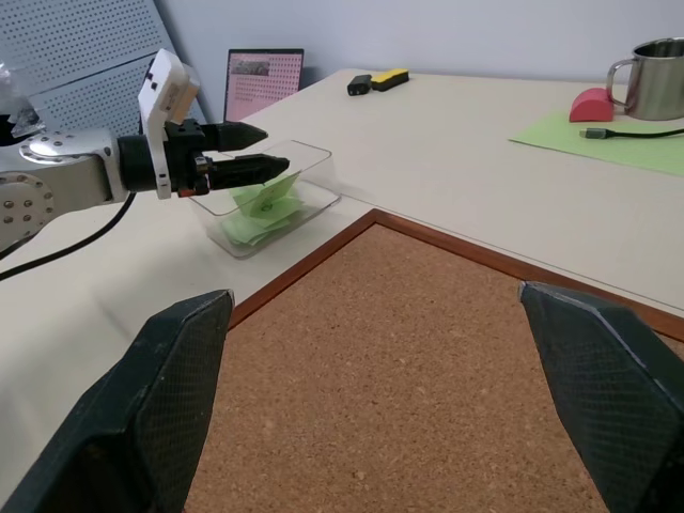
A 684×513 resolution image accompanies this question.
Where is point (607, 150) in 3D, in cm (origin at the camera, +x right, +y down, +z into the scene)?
(29.1, -11.4, 44.6)

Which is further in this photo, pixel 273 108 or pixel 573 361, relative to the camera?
pixel 273 108

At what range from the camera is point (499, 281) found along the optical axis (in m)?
0.31

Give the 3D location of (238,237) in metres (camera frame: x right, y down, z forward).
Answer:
(-0.099, -0.019, 0.432)

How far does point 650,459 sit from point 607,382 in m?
0.01

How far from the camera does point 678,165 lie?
400 mm

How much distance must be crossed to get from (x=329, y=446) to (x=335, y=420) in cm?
1.6

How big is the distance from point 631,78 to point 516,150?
0.505ft

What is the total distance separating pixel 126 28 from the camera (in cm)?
116.5

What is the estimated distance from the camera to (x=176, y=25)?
1284 mm

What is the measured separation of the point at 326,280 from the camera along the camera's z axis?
0.36m

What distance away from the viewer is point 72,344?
37.9 centimetres

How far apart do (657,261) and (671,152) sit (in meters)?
0.18

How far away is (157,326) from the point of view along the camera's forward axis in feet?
0.25

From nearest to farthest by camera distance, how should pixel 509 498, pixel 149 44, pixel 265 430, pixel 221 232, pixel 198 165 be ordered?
pixel 509 498, pixel 265 430, pixel 198 165, pixel 221 232, pixel 149 44

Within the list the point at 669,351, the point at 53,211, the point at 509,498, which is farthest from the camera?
the point at 53,211

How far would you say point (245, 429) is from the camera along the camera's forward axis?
0.850ft

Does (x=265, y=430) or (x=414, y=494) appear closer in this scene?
(x=414, y=494)

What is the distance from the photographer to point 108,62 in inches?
46.19

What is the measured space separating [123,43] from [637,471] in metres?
1.43

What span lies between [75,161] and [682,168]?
0.53 metres

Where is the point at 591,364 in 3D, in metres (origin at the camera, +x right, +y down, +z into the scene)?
(0.046, 0.019, 0.074)

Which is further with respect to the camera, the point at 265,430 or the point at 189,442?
the point at 265,430
